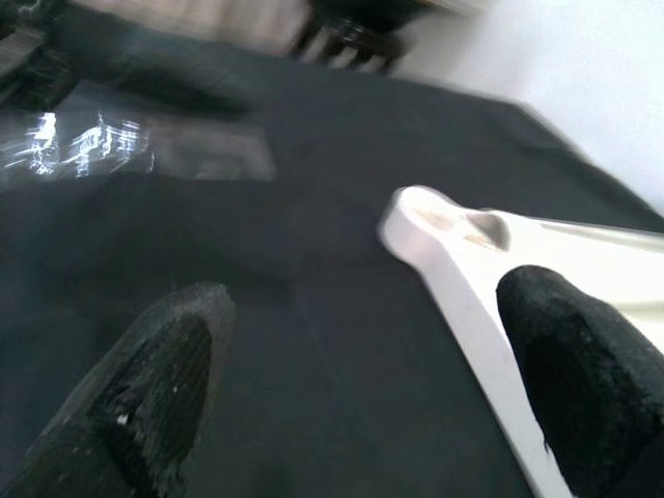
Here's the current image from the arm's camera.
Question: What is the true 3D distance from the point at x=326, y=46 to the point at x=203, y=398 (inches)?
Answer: ~39.5 in

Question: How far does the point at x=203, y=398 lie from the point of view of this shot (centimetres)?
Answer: ~8.3 cm

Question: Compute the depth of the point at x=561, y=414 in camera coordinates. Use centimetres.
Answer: ~7.5 cm

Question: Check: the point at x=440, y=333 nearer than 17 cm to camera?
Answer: No

